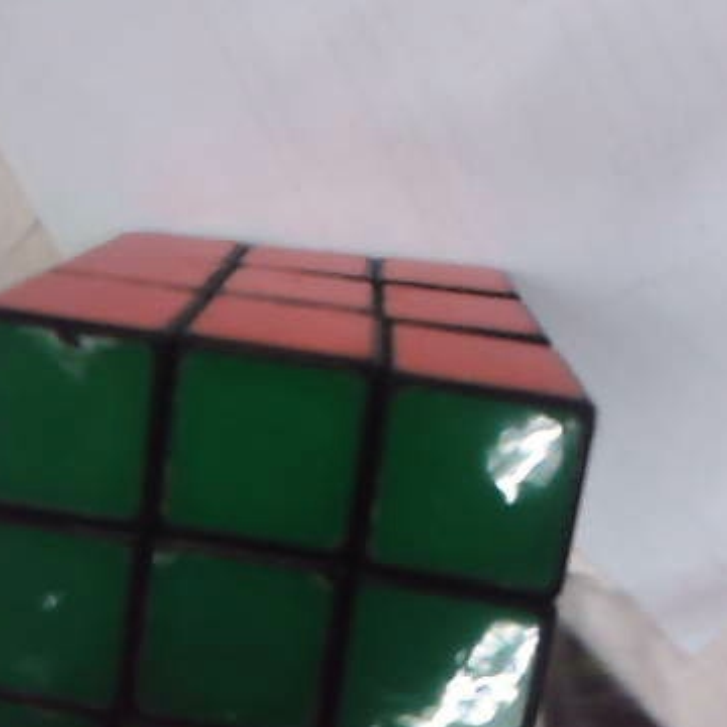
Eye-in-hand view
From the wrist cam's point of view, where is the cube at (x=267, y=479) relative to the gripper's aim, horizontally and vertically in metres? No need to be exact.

right by 0.00 metres / up by 0.02 metres

